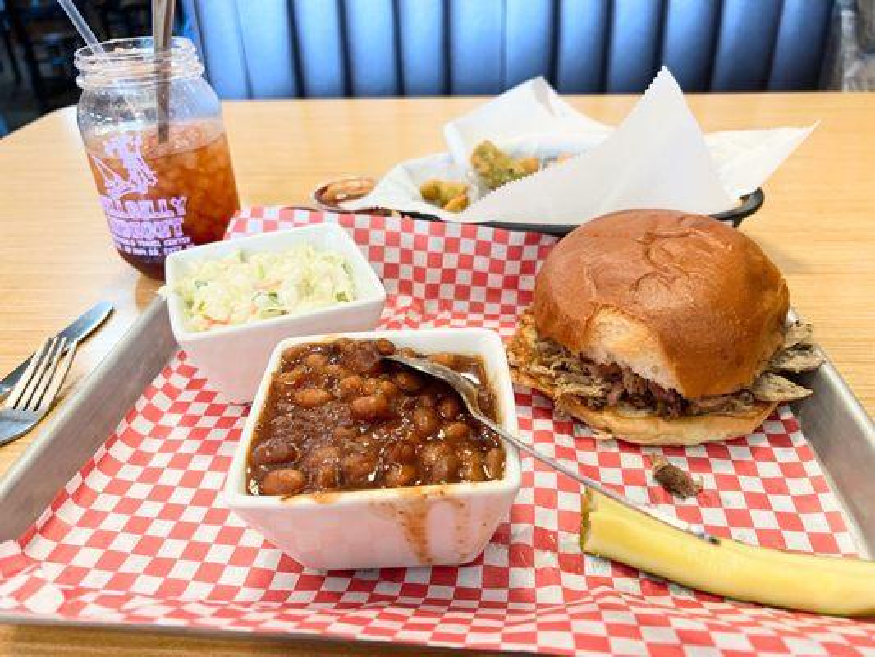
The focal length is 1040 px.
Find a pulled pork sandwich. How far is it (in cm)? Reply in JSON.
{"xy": [662, 329], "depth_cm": 44.6}
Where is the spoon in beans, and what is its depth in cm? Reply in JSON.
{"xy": [521, 445], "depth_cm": 37.1}
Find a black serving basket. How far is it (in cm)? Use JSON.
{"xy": [563, 230], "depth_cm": 54.8}
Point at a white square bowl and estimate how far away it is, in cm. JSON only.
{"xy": [388, 509], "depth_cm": 36.2}
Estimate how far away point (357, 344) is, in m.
0.426
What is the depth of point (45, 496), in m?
0.417
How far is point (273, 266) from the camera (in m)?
0.496
